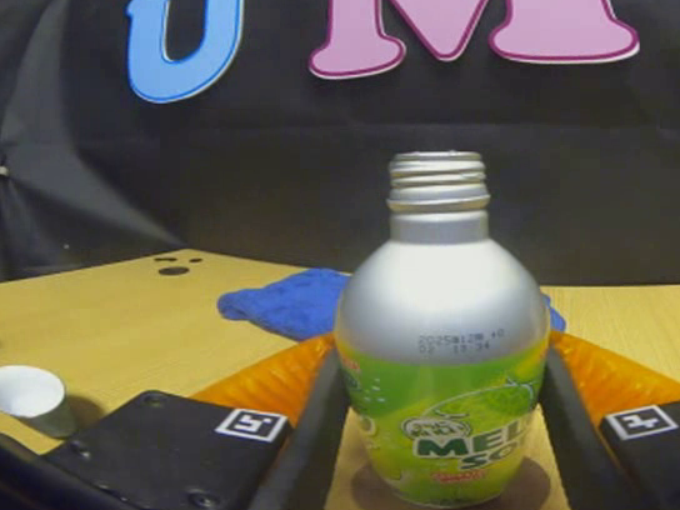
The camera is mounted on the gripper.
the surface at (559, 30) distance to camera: 298 mm
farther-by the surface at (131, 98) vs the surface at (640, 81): 340 mm
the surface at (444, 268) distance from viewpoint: 98 mm
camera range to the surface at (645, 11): 239 mm
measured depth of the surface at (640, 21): 248 mm
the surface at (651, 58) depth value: 261 mm
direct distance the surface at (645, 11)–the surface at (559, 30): 104 mm
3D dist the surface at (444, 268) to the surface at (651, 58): 396 mm
